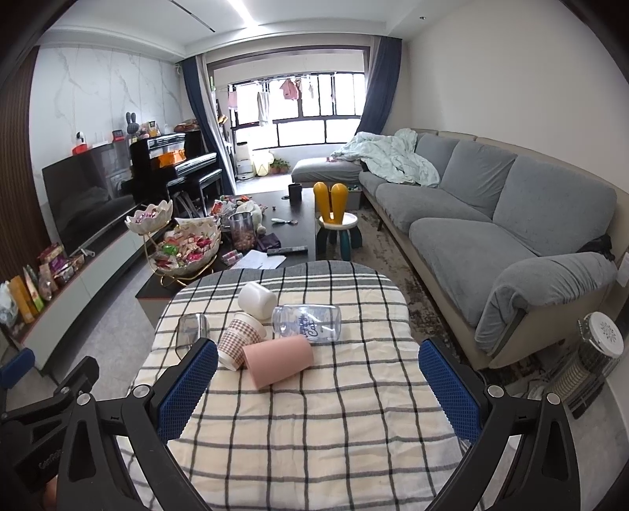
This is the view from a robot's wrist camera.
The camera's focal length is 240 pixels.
Q: Is the point at (419, 290) nearer than 3 ft to the camera or not?
A: no
Q: Is the point at (213, 152) nearer than 20 ft to the camera or not?
A: yes
Q: Is the point at (397, 269) nearer than 3 ft to the camera or not?
A: no
Q: Is the point at (248, 85) nearer than 26 ft to the camera or not?
A: yes
Q: Is the point at (282, 395) nearer than 2.3 ft to the camera or not?
A: yes
